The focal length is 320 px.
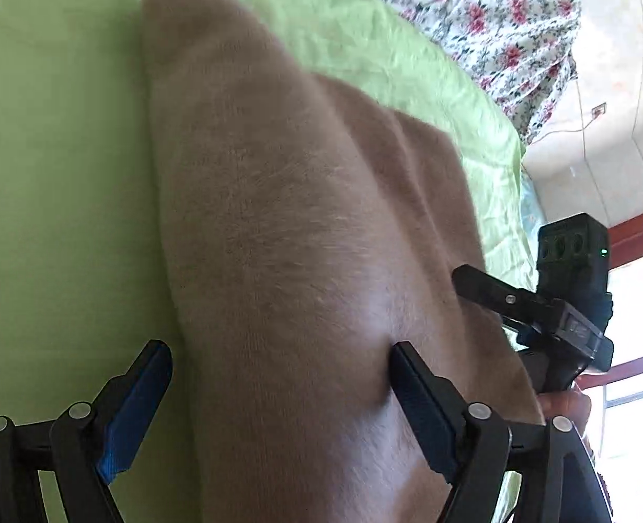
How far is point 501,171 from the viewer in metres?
0.549

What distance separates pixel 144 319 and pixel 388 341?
0.095 meters

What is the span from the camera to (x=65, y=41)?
96 millimetres

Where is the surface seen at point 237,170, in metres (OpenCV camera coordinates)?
(-0.028, -0.031, 0.105)

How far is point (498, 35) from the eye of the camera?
0.376 metres

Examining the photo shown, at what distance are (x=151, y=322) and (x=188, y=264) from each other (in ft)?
0.111

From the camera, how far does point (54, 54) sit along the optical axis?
0.093m

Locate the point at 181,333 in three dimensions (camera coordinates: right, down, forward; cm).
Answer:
(-5.8, 3.1, 12.3)

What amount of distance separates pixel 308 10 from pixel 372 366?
278 millimetres

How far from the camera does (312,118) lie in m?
0.121

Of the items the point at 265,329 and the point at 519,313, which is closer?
the point at 265,329

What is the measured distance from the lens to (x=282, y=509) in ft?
0.253

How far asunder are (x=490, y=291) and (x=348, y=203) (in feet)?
0.401

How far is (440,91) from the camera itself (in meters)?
0.376

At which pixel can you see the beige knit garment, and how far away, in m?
(285,246), 0.102 m

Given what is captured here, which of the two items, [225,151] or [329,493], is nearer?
[329,493]

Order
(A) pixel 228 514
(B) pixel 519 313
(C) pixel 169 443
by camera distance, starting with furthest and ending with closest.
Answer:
1. (B) pixel 519 313
2. (C) pixel 169 443
3. (A) pixel 228 514

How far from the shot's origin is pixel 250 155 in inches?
4.19
